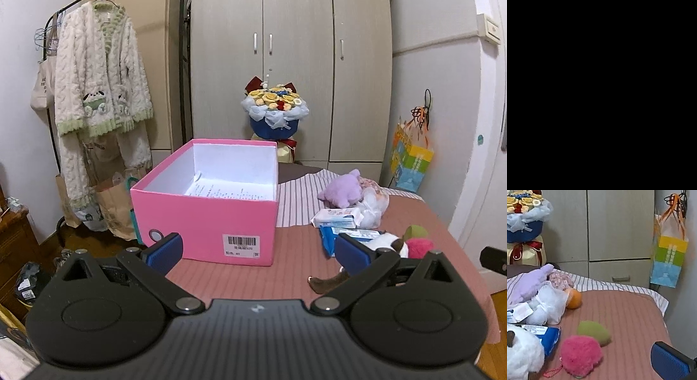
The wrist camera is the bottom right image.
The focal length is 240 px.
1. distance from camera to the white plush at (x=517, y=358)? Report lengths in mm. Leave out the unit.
267
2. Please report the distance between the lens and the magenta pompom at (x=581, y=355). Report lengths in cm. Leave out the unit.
31.1
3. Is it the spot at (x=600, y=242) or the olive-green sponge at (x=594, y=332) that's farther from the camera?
spot at (x=600, y=242)
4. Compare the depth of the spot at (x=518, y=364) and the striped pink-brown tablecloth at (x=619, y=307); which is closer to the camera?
spot at (x=518, y=364)
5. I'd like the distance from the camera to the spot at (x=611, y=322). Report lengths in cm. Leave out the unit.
45.2
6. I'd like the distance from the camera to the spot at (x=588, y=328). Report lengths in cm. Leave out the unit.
36.3
